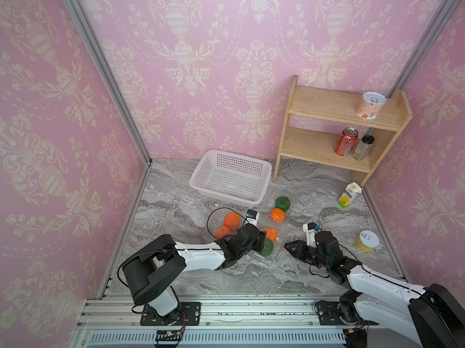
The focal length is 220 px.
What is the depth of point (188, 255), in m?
0.504
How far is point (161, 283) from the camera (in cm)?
44.9
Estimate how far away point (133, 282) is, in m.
0.447
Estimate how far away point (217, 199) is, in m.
1.062
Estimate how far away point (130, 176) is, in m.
1.064
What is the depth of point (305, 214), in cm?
100.7
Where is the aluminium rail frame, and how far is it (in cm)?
(274, 319), 74.8 cm
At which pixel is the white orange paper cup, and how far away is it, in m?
(369, 108), 0.726 m
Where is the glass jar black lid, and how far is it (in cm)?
(360, 153), 90.1 cm
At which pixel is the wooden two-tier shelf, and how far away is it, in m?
(385, 115), 0.776 m
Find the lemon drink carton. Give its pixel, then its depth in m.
(354, 188), 0.935 m
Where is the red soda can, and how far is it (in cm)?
(347, 139), 87.3 cm
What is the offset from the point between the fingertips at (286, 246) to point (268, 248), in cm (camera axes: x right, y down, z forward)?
-7.4, -0.2, -2.4
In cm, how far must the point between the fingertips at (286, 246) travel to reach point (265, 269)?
11.9
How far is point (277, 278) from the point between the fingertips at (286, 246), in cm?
12.3
